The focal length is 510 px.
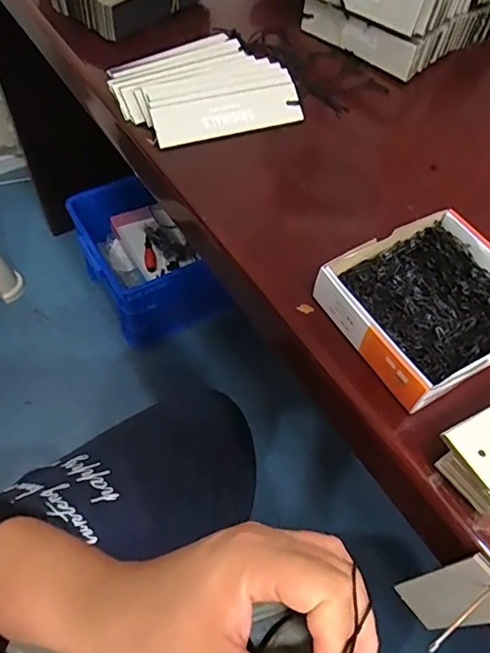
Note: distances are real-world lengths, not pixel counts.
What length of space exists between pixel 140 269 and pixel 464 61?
73.9 cm

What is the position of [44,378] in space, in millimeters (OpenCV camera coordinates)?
(-434, 112, 1104)

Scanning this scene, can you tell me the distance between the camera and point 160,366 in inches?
44.95

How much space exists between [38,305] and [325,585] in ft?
3.622

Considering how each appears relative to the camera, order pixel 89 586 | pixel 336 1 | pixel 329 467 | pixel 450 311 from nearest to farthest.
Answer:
pixel 89 586 → pixel 450 311 → pixel 336 1 → pixel 329 467

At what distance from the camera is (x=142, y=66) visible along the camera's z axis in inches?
17.40

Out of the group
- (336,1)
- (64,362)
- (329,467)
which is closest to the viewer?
(336,1)

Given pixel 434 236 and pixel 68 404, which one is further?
pixel 68 404

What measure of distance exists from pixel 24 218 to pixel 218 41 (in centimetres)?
95.6

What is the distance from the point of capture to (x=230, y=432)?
542 millimetres

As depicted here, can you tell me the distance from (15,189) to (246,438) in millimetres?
1087

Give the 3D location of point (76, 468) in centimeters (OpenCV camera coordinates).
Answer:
(-15.8, 13.3, 47.9)

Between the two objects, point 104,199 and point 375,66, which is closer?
point 375,66

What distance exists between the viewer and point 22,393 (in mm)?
1091

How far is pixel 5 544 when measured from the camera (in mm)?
245

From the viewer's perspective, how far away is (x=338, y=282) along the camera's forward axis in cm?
30.8

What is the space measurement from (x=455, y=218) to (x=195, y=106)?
0.734ft

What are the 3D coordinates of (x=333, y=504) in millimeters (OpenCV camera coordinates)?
(171, 343, 985)

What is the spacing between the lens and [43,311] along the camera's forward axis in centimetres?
116.2

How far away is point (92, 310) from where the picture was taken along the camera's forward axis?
1162 millimetres

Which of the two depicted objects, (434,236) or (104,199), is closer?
(434,236)

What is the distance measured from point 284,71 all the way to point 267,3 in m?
0.236

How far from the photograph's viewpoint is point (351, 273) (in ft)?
1.078
